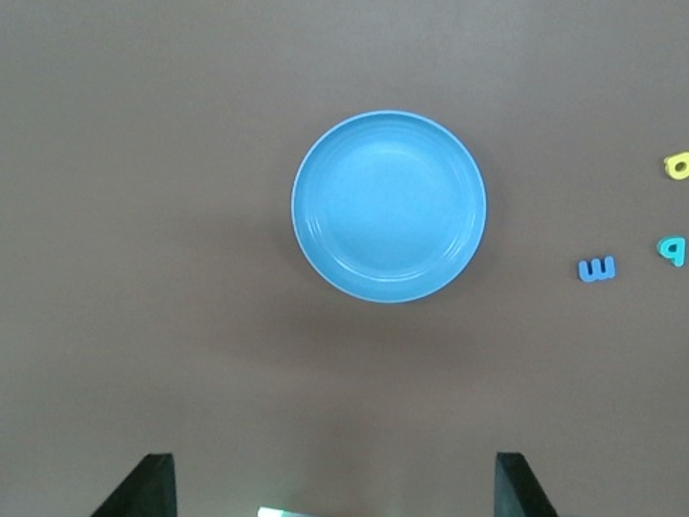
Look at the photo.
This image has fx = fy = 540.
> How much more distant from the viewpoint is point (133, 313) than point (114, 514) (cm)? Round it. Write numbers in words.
Fifty-two centimetres
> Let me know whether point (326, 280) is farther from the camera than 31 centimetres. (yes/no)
Yes
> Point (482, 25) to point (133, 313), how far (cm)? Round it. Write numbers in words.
Forty-nine centimetres
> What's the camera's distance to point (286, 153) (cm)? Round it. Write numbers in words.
Fifty-seven centimetres
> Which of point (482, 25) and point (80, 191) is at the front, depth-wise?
Point (482, 25)
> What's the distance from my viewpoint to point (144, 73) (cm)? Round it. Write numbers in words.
Fifty-seven centimetres
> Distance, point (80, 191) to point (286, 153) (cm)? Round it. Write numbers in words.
Twenty-three centimetres
